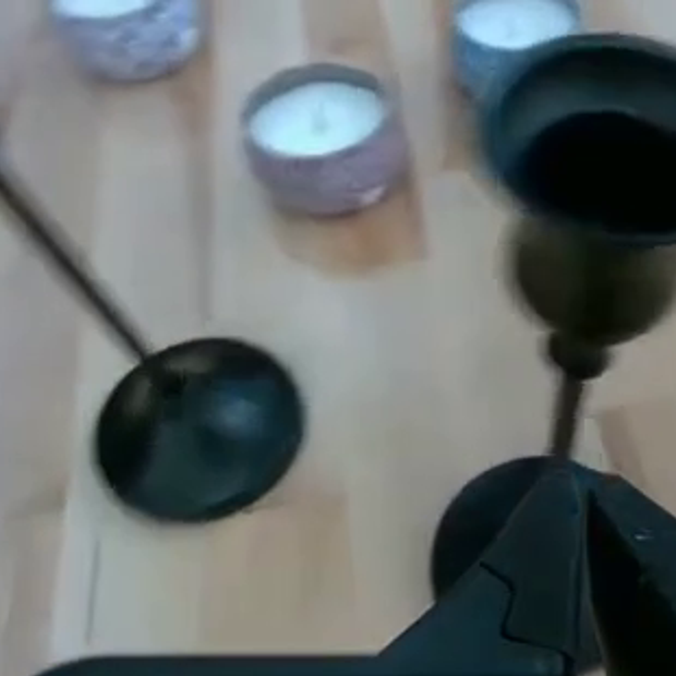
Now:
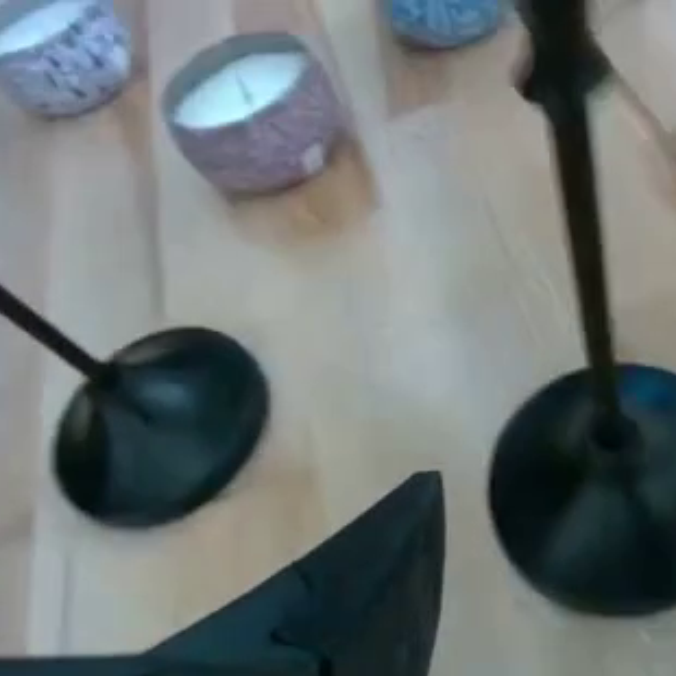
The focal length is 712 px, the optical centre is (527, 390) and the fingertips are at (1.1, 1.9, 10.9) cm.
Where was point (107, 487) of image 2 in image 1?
[143, 479]
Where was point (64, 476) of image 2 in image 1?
[102, 459]
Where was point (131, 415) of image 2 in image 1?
[183, 417]
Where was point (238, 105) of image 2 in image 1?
[311, 134]
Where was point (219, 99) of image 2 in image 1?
[292, 121]
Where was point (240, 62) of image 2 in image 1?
[317, 87]
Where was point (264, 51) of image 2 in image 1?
[341, 81]
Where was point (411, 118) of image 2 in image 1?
[464, 173]
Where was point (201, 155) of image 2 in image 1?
[269, 174]
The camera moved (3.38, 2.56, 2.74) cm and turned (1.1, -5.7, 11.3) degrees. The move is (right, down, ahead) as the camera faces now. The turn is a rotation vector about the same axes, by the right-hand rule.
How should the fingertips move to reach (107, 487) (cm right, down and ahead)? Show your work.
In image 1: (143, 479)
Lens distortion: small
With the camera's turn undone = (143, 479) rotated by (-1.1, 5.7, -11.3) degrees = (253, 552)
Shift in x = 253 - 107 = 146 px
Pixels from centre = 253 - 527 = -274 px
Depth = (focal length × move right - pixels from centre × move ahead) / shift = (712 × 3.38 - (-274) × 2.74) / 146 = (2406.56 - (-750.76)) / 146 = 3157.32 / 146 = 21.6 cm
Right of the camera ≈ -12.9 cm
Down from the camera ≈ 3.0 cm
From the fingertips = (right, down, depth) - fingertips = (-12.9, 3.0, 21.6) - (1.1, 1.9, 10.9) = (-14.0, 1.1, 10.7) cm
Is that point where the fingertips would close? no
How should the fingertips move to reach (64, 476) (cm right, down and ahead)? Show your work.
In image 1: (102, 459)
Lens distortion: small
With the camera's turn undone = (102, 459) rotated by (-1.1, 5.7, -11.3) degrees = (213, 540)
Shift in x = 213 - 64 = 149 px
Pixels from centre = 213 - 527 = -314 px
Depth = (focal length × move right - pixels from centre × move ahead) / shift = (712 × 3.38 - (-314) × 2.74) / 149 = (2406.56 - (-860.36)) / 149 = 3266.92 / 149 = 21.9 cm
Right of the camera ≈ -14.4 cm
Down from the camera ≈ 2.7 cm
From the fingertips = (right, down, depth) - fingertips = (-14.4, 2.7, 21.9) - (1.1, 1.9, 10.9) = (-15.5, 0.8, 11.0) cm
Is that point where the fingertips would close? no
